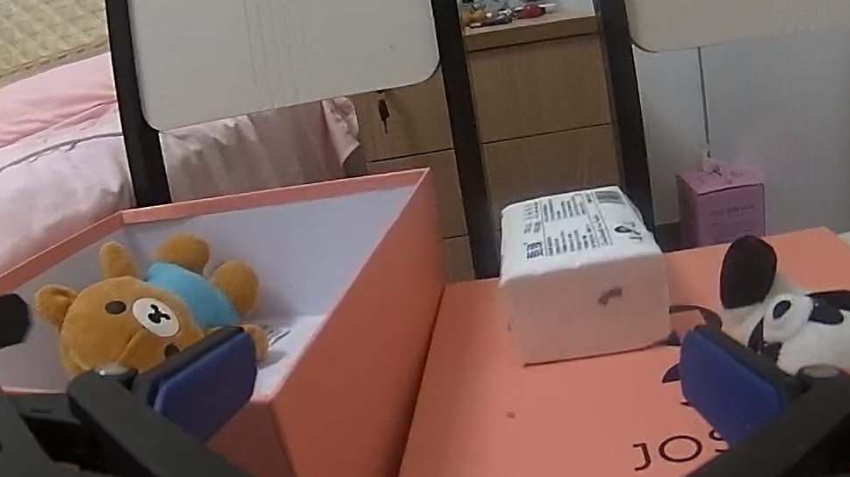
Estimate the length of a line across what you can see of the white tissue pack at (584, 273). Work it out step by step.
True size ≈ 8.8 cm
Edge pixels: (500, 286), (664, 262)
Size in pixels = √((664 - 500)² + (286 - 262)²) = 166 px
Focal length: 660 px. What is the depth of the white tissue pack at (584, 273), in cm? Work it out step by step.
Depth = focal length · true size / size in pixels = 660 · 8.8 / 166 = 35.0 cm
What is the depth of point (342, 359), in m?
0.25
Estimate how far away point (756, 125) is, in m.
1.13
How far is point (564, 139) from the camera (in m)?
1.02
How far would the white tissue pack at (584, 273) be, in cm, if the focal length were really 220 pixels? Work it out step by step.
Depth = focal length · true size / size in pixels = 220 · 8.8 / 166 = 11.7 cm
